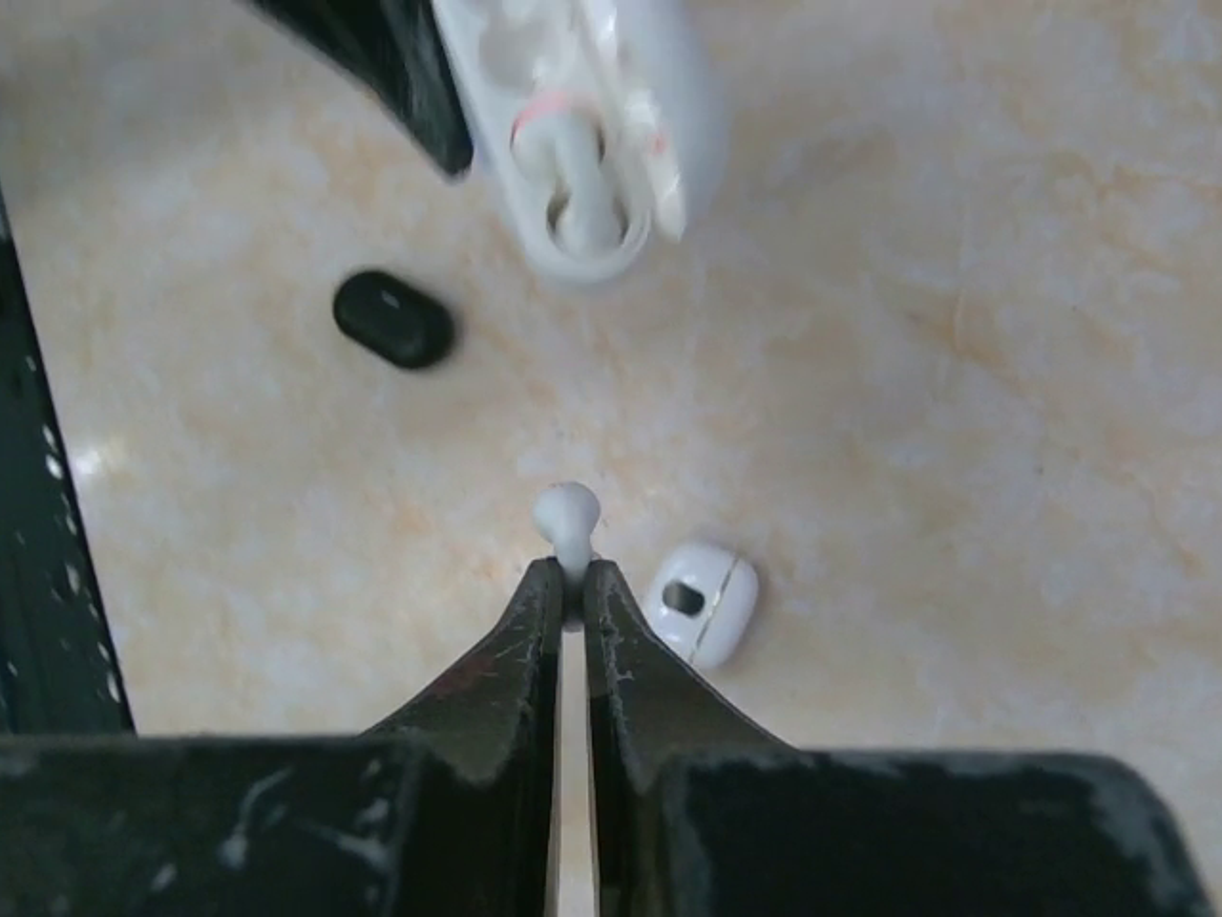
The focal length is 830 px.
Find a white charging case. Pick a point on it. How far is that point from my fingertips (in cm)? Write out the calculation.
Where the fingertips would meet: pixel (579, 578), depth ≈ 14.9 cm
White charging case: pixel (558, 62), depth ≈ 14.0 cm
Ahead = object depth − fingertip depth = 14.0 − 14.9 = -0.9 cm
Right of the fingertips ≈ -0.3 cm
Down from the fingertips ≈ -8.9 cm
Distance = √(ahead² + right² + down²) = √((-0.9)² + (-0.3)² + (-8.9)²) = 9.0 cm
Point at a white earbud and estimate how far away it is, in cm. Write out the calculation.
Pixel: (558, 138)
Opposite edges: (541, 112), (609, 251)
Size in the image = √((609 − 541)² + (251 − 112)²) = 155 px
Actual size ≈ 2.5 cm
Distance from the camera = focal length × actual size ÷ size in the image = 830 × 2.5 ÷ 155 = 13.4 cm
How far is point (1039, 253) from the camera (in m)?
0.369
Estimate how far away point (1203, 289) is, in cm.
35.4
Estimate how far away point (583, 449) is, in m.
0.398
